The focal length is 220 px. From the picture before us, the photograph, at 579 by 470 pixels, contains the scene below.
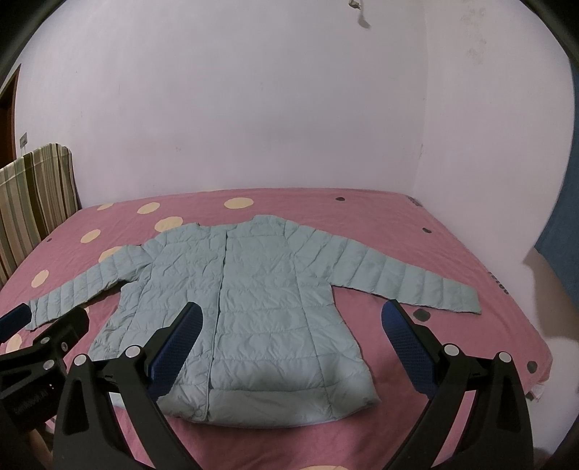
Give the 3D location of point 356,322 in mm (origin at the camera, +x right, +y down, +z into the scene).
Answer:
(112, 139, 362)

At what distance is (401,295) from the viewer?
38.8cm

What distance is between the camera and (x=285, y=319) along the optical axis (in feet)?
1.080

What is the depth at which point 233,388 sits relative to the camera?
22.6 cm

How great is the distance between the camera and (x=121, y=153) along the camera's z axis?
80.2 centimetres

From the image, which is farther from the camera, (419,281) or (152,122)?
(152,122)

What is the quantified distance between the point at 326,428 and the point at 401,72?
1.145 metres

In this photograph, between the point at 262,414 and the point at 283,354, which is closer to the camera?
the point at 262,414

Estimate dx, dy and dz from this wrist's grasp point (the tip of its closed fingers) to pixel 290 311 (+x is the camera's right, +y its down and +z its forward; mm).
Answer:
(-4, 72, 213)

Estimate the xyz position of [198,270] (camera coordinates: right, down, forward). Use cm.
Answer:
(-18.7, 5.6, 42.1)

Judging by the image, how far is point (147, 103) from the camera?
0.696 m

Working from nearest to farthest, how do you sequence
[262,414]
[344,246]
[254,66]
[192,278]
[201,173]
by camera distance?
[262,414] < [192,278] < [344,246] < [254,66] < [201,173]

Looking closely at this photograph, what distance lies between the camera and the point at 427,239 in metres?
0.640

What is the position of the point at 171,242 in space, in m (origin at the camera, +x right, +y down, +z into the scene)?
(-0.301, -0.002, 0.504)

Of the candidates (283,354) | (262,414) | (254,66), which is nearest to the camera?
(262,414)

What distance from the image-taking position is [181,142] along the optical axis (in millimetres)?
818

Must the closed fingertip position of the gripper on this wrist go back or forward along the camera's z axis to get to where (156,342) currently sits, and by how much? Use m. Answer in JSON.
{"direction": "back", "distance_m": 0.056}

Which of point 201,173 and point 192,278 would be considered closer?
point 192,278

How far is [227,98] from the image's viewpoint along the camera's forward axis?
73.6cm

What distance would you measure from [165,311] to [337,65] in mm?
971

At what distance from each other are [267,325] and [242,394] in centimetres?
11.8

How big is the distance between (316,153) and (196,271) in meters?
0.701

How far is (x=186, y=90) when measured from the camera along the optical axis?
69.6 centimetres

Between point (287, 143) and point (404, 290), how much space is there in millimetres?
723

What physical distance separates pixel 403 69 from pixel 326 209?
0.724 m

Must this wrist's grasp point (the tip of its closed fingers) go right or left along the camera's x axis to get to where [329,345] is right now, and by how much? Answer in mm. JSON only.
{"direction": "right", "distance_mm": 50}

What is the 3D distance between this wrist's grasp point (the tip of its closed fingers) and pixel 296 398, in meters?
0.177
